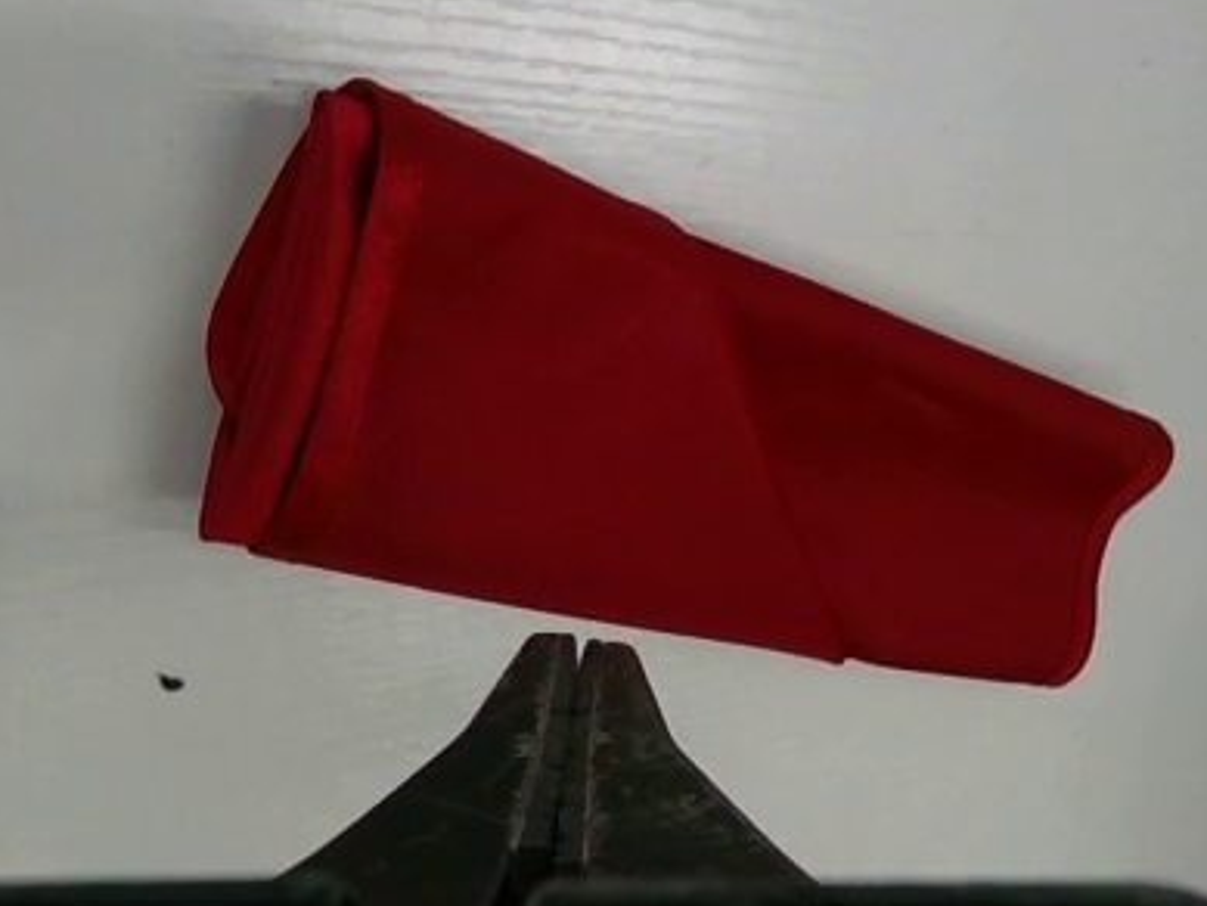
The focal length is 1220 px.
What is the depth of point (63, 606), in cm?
22.5
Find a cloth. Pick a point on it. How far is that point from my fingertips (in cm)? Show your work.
Where the fingertips would meet: pixel (581, 658), depth ≈ 14.9 cm
Cloth: pixel (501, 386), depth ≈ 23.6 cm
Ahead = object depth - fingertip depth = 23.6 - 14.9 = 8.7 cm
Right of the fingertips ≈ -1.9 cm
Down from the fingertips ≈ -4.3 cm
Distance = √(ahead² + right² + down²) = √(8.7² + (-1.9)² + (-4.3)²) = 9.9 cm
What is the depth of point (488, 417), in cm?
23.7
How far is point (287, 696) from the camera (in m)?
0.252
